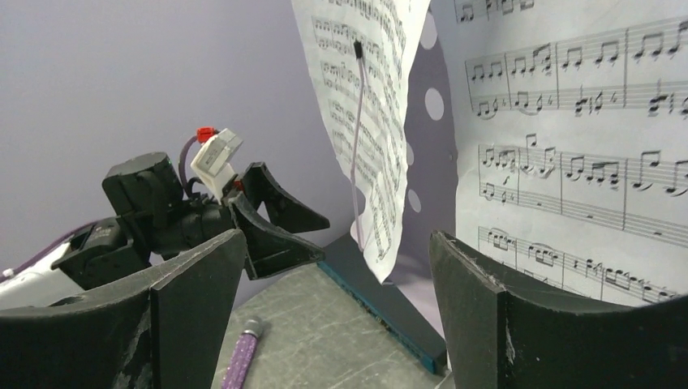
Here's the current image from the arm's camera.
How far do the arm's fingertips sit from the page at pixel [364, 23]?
Distance is 182 mm.

